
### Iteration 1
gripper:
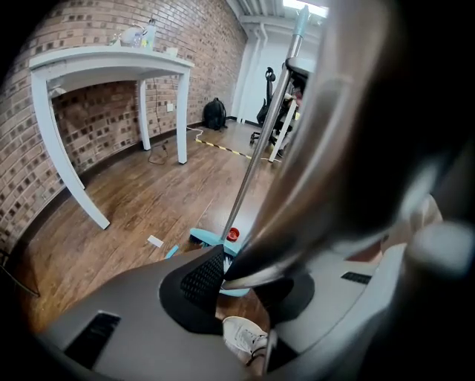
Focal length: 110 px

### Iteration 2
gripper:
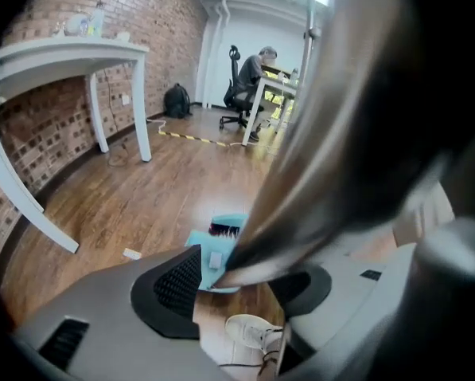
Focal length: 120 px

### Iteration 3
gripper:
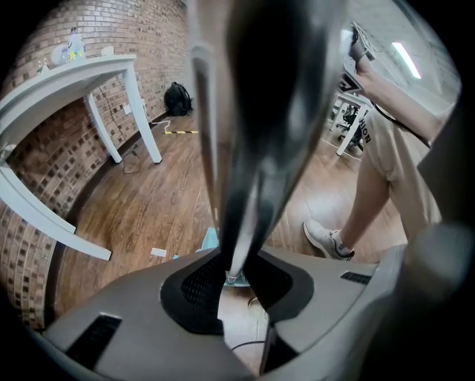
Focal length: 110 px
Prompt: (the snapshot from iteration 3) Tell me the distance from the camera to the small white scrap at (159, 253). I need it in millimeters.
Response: 415 millimeters

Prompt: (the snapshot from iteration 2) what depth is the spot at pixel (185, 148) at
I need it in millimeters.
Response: 993 millimeters

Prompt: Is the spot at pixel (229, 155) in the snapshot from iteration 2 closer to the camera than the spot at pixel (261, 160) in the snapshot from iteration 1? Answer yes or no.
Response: yes

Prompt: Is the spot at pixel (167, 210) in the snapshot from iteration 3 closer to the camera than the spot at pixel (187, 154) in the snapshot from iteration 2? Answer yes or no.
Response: yes

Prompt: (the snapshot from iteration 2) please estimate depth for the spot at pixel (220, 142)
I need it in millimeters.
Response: 1230 millimeters

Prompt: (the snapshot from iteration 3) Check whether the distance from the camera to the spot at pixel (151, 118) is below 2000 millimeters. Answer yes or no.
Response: yes

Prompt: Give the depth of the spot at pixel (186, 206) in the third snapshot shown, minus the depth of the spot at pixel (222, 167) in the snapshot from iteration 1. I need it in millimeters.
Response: -430 millimeters

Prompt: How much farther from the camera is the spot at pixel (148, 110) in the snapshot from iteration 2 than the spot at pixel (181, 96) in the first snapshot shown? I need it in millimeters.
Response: 552 millimeters

